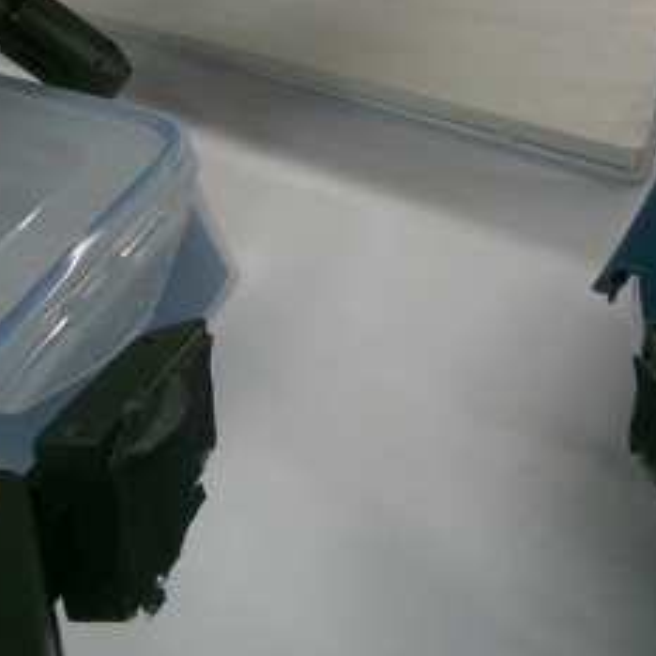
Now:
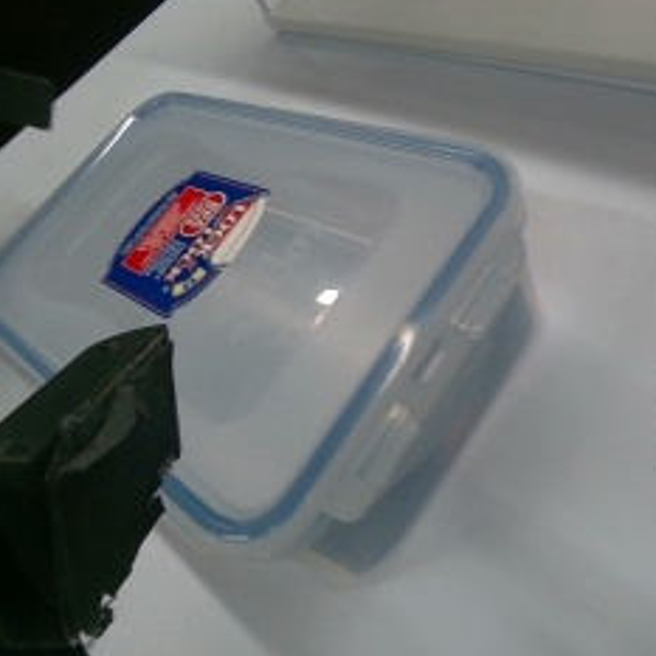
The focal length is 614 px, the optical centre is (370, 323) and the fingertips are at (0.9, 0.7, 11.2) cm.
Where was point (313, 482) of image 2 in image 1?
out of view
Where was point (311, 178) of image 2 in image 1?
[13, 133]
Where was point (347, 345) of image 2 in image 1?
[19, 268]
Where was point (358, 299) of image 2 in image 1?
[36, 231]
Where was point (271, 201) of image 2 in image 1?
out of view
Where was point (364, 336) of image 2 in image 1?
[36, 260]
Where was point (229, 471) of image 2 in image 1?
out of view
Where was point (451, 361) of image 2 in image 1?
[113, 283]
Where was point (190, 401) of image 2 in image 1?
out of view
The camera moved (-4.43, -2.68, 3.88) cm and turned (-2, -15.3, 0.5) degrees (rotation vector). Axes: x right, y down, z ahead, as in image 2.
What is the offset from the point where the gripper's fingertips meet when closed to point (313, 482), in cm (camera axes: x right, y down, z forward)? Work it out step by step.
In image 1: out of view, so can't triangulate
Depth by eye ≈ 13.5 cm
Right of the camera = (x - centre x) · depth / focal length = (313 - 370) · 13.5 / 614 = -1.3 cm
Down from the camera = (y - centre y) · depth / focal length = (482 - 323) · 13.5 / 614 = 3.5 cm
Offset = (right, down, depth) - fingertips = (-1.3, 3.5, 13.5) - (0.9, 0.7, 11.2) = (-2.2, 2.8, 2.3) cm
Is that point where the fingertips would close? no
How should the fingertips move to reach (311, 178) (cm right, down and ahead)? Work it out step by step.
In image 1: (13, 133)
Lens distortion: small
Corrected for the turn = (13, 133) rotated by (2, 15.3, -0.5) degrees = (203, 133)
Shift in x = 203 - 311 = -108 px
Pixels from centre = 203 - 370 = -167 px
Depth = (focal length · move right - pixels from centre · move ahead) / shift = (614 · (-4.43) - (-167) · 3.88) / (-108) = (-2720.02 - (-647.96)) / (-108) = -2072.06 / (-108) = 19.2 cm
Right of the camera = (x - centre x) · depth / focal length = (311 - 370) · 19.2 / 614 = -1.8 cm
Down from the camera = (y - centre y) · depth / focal length = (178 - 323) · 19.2 / 614 = -4.5 cm
Offset = (right, down, depth) - fingertips = (-1.8, -4.5, 19.2) - (0.9, 0.7, 11.2) = (-2.7, -5.2, 8.0) cm
Is that point where the fingertips would close? no
